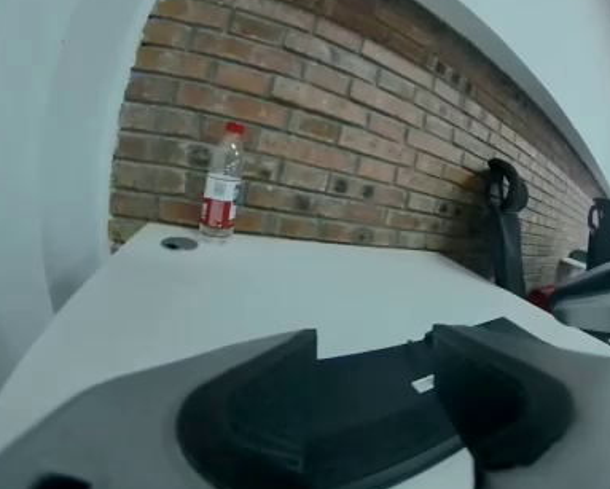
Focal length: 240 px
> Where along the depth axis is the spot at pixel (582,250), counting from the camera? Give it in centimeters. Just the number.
116.5
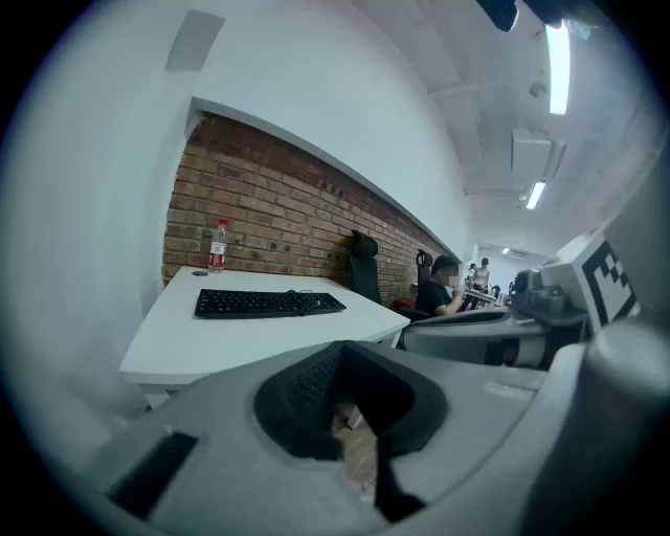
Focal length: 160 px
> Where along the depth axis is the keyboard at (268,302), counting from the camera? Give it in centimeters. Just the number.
42.3
